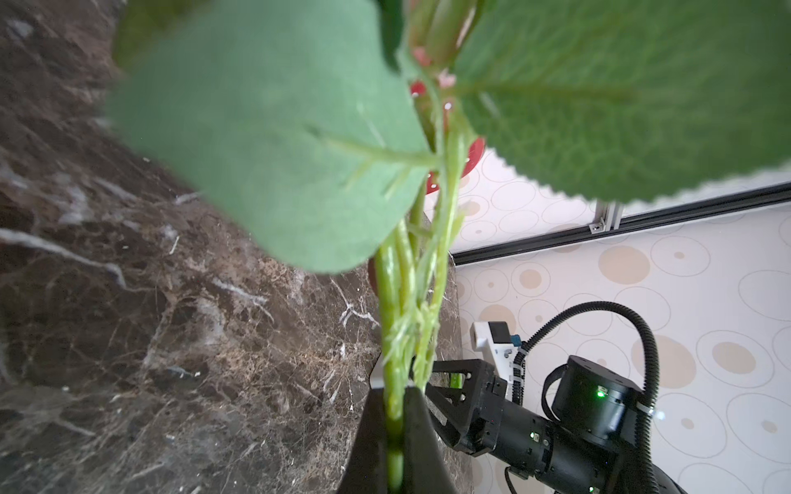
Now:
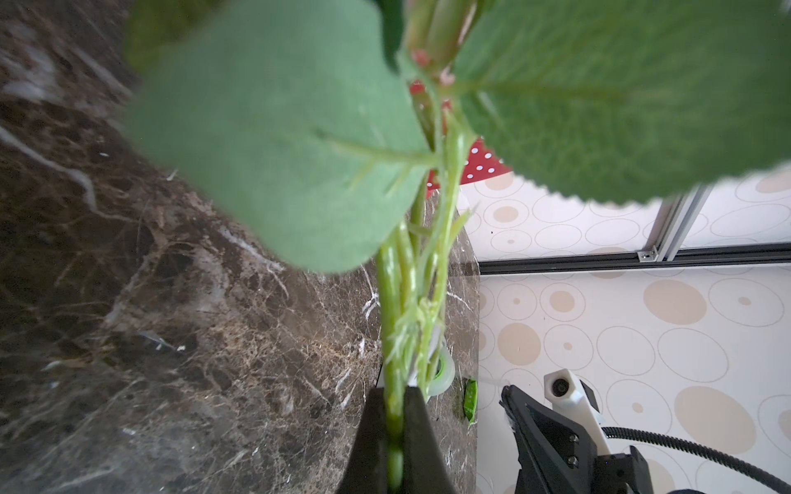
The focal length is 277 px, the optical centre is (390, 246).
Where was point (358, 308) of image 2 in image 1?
[335, 319]
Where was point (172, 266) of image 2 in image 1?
[182, 316]
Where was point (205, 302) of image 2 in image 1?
[210, 337]
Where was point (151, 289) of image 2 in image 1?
[170, 335]
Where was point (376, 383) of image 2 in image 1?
[363, 380]
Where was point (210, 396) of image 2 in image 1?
[223, 406]
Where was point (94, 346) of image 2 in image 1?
[139, 381]
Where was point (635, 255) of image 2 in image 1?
[587, 228]
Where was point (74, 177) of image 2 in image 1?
[109, 268]
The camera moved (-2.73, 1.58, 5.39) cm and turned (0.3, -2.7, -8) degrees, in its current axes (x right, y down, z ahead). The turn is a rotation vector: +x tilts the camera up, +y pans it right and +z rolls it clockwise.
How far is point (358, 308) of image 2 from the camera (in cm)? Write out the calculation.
In image 1: (335, 319)
Lens distortion: small
With the camera's turn undone = (335, 319) rotated by (-0.3, 2.7, 8) degrees = (339, 312)
Parallax in x = 339 − 358 = -19 px
Pixels from centre = 339 − 390 = -51 px
Depth = (focal length × move right − pixels from centre × move ahead) / parallax = (277 × (-2.73) − (-51) × 5.39) / (-19) = (-756.21 − (-274.89)) / (-19) = -481.32 / (-19) = 25.3 cm
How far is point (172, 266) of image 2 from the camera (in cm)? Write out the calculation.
In image 1: (182, 316)
Lens distortion: small
With the camera's turn undone = (182, 316) rotated by (-0.3, 2.7, 8) degrees = (194, 287)
Parallax in x = 194 − 172 = 22 px
Pixels from centre = 194 − 390 = -196 px
Depth = (focal length × move right − pixels from centre × move ahead) / parallax = (277 × (-2.73) − (-196) × 5.39) / 22 = (-756.21 − (-1056.44)) / 22 = 300.23 / 22 = 13.6 cm
